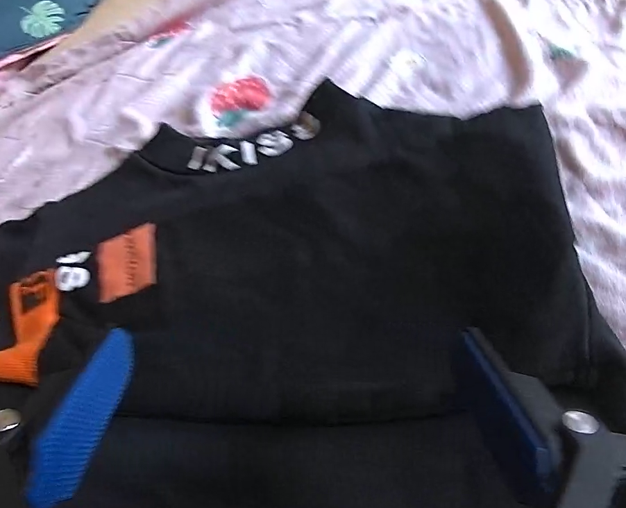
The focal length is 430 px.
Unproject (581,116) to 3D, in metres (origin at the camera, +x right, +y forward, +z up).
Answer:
(0.179, 0.231, 0.086)

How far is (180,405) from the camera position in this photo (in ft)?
0.587

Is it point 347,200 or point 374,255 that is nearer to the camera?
point 374,255

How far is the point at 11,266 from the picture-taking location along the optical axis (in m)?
0.274

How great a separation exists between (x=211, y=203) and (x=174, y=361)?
0.105 metres

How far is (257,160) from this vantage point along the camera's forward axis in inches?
10.76

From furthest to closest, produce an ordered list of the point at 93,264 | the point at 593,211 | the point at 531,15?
the point at 531,15
the point at 93,264
the point at 593,211

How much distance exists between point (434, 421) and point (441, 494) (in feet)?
0.099

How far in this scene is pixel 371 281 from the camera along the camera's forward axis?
7.92 inches

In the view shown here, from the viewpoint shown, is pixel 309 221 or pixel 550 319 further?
pixel 309 221

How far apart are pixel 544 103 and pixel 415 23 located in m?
0.171

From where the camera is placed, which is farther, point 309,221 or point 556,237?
point 309,221

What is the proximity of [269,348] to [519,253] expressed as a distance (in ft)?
0.400

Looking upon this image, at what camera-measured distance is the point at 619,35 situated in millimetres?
273

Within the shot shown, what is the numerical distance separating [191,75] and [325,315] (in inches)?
12.53

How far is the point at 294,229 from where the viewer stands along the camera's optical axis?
0.231 metres

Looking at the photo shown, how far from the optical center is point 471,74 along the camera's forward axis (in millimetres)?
287

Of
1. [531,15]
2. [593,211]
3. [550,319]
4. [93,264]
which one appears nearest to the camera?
[550,319]

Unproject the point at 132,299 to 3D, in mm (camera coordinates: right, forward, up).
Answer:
(-103, 228, -28)

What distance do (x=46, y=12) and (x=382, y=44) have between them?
875 mm

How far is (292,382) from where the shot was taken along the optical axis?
0.591 ft

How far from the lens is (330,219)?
0.748ft

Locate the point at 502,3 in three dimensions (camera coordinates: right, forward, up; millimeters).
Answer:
(191, 336, 240)
